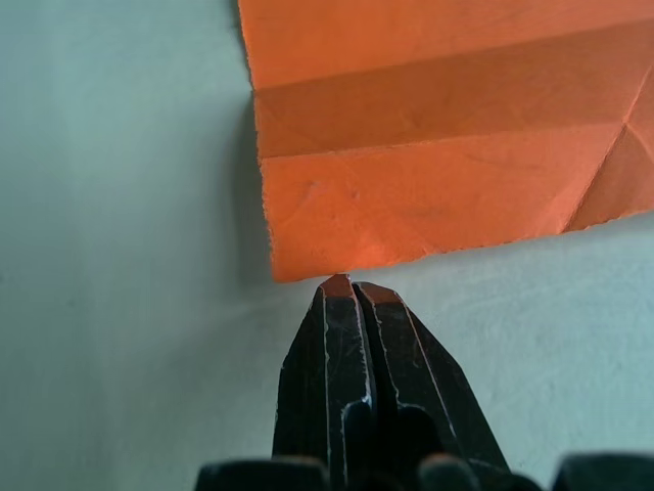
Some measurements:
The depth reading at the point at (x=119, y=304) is 11.8 centimeters.
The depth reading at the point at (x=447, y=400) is 6.0 centimeters.
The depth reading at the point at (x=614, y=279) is 11.3 centimeters.
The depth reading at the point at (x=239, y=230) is 12.3 centimeters.
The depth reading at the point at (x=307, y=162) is 12.0 centimeters.
